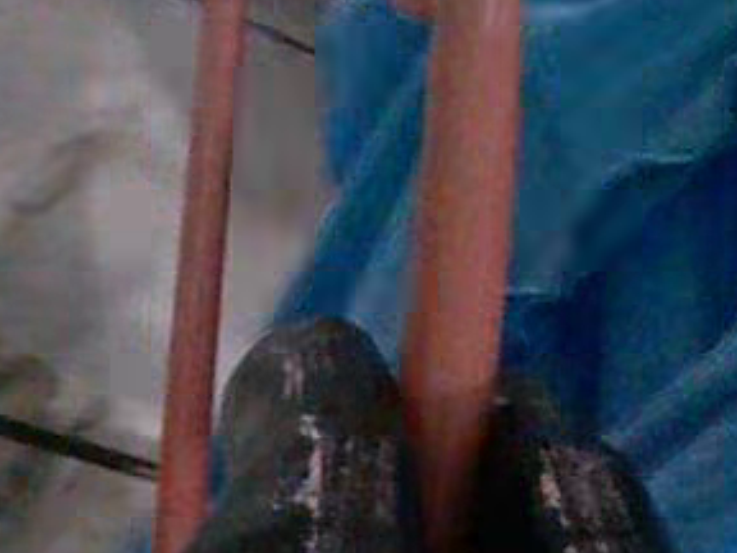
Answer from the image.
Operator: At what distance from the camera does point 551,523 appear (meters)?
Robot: 0.066 meters.
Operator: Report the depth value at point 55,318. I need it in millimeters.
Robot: 882 millimeters.
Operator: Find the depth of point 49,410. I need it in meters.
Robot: 0.831 meters.
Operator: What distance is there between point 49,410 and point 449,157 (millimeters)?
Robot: 802 millimeters.
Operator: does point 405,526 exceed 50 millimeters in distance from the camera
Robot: Yes.
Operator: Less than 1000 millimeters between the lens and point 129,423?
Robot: Yes.
